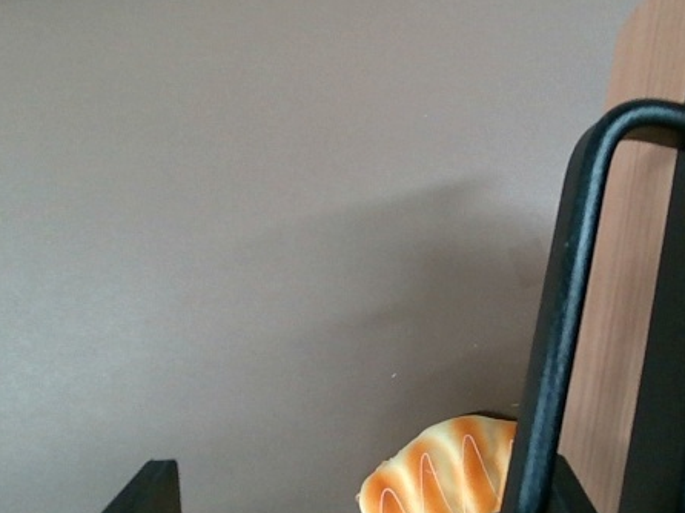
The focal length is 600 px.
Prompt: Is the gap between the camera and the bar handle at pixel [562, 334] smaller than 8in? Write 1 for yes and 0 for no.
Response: 1

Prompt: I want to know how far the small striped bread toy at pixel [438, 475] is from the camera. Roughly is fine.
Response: about 14in

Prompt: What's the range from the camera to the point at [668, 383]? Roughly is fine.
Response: about 5in

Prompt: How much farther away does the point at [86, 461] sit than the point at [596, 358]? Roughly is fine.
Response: about 8in

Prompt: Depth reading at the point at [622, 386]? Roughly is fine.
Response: about 6in

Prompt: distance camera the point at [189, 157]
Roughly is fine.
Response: about 16in

